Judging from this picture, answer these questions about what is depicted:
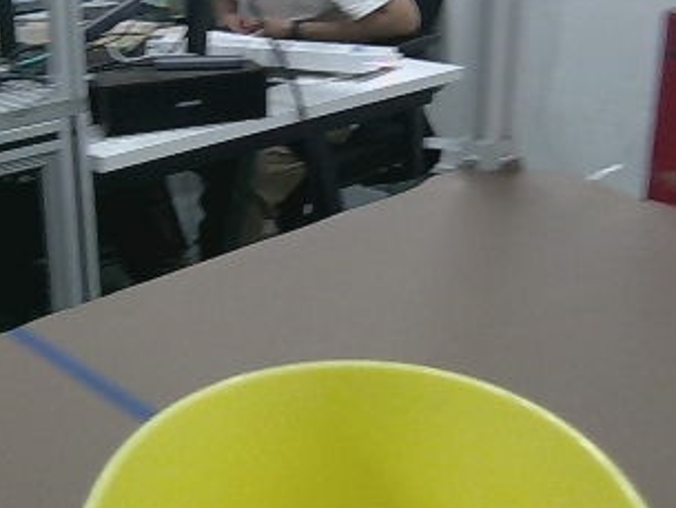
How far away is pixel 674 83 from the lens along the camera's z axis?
0.69 metres

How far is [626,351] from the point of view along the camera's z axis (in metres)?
0.51

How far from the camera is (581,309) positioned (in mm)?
550

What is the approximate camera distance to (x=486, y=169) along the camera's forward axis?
0.79 m

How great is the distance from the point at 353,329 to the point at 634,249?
19.9 centimetres

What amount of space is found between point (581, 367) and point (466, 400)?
0.33 metres

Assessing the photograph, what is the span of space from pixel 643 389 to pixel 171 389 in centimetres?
21.4

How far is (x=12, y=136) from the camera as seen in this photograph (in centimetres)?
112.4

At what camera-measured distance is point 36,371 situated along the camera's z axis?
501 mm

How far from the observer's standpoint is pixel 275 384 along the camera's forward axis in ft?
0.57

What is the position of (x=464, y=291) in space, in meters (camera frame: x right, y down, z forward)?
(0.069, 0.020, 0.576)

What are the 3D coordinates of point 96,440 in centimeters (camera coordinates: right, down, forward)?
(-10.4, 8.0, 44.3)

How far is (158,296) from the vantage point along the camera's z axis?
1.903 feet

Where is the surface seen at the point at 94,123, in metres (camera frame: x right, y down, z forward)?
(-0.325, -0.174, 1.349)

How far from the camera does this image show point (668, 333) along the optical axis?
52.3cm
